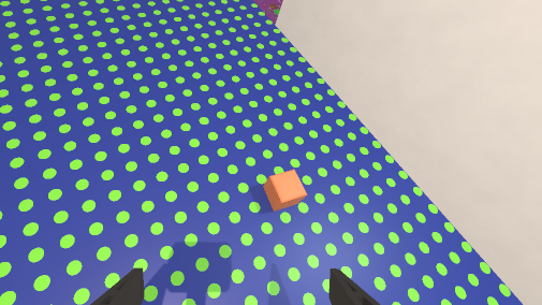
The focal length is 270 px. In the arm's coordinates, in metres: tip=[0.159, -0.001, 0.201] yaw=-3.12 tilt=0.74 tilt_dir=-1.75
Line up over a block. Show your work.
Block: pixel (284, 190)
Where the gripper would land if it went straight down: (210, 297)
Error right in the image ≈ 0.070 m
Error up in the image ≈ 0.096 m
Image right, in the arm's axes = (cos(yaw), sin(yaw)) = (cos(-3.12), sin(-3.12)) = (-1.000, -0.022)
Image up, in the arm's axes = (-sin(yaw), cos(yaw)) = (0.022, -1.000)
Move = error right × image right + error up × image up = 0.070 × (-1.000, -0.022) + 0.096 × (0.022, -1.000) = (-0.068, -0.098) m
Goal = tip + move = (0.159, -0.001) + (-0.068, -0.098) = (0.091, -0.099) m
Length of the move = √((-0.068)² + (-0.098)²) = 0.119 m
Lined up before the move (within 0.02 m)? 0.119 ≥ 0.02, so no
